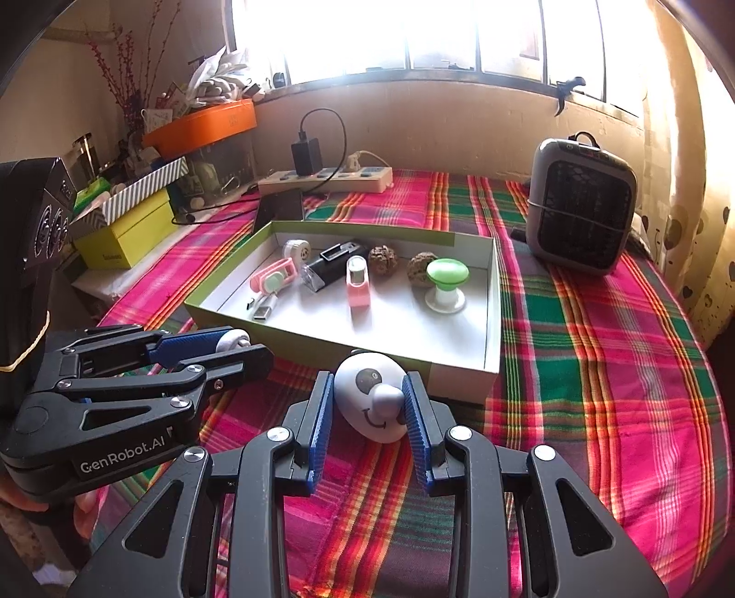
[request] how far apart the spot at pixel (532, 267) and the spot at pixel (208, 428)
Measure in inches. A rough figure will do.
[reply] Approximately 13 inches
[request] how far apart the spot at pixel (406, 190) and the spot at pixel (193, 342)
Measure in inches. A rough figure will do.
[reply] Approximately 16 inches
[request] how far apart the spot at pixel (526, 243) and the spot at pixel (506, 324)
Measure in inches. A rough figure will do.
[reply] Approximately 6 inches
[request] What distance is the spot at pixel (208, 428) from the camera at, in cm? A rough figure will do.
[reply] Approximately 16 centimeters
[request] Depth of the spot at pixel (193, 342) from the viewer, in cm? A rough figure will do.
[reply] Approximately 14 centimeters
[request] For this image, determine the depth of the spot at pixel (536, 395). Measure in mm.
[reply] Approximately 156 millimeters
